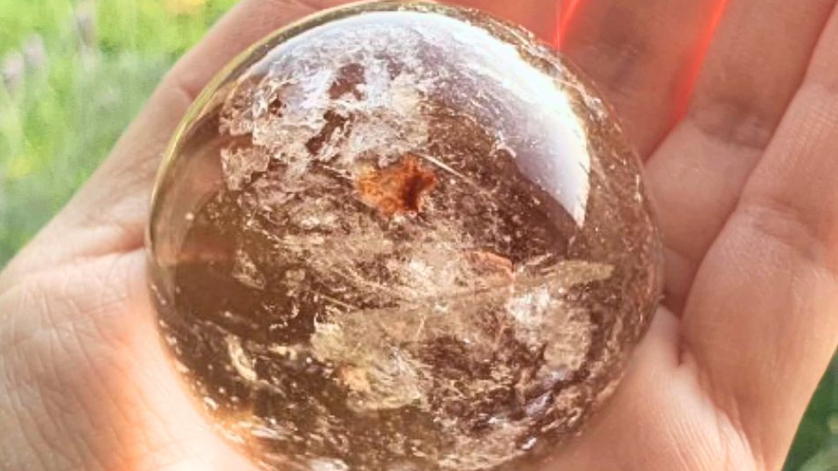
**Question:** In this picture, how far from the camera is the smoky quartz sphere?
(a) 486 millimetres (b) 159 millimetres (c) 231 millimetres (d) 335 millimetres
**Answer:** c

